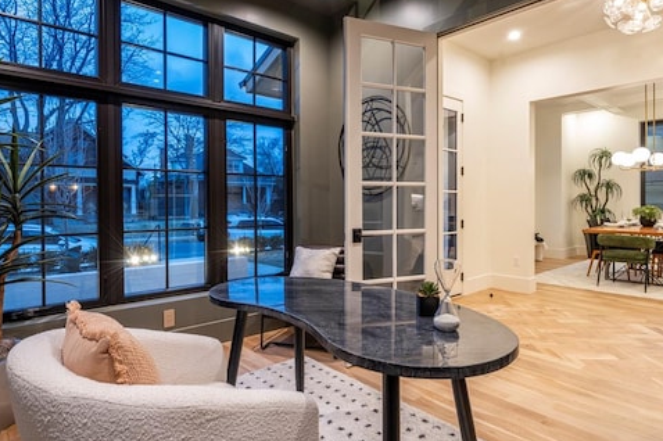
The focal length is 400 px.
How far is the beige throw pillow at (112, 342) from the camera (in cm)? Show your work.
Opposite edges: (64, 332), (160, 377)
Real size ≈ 27.2 cm
Apparent size = √((160 − 64)² + (377 − 332)²) = 106 px
Depth = focal length × real size ÷ apparent size = 400 × 27.2 ÷ 106 = 102.6 cm
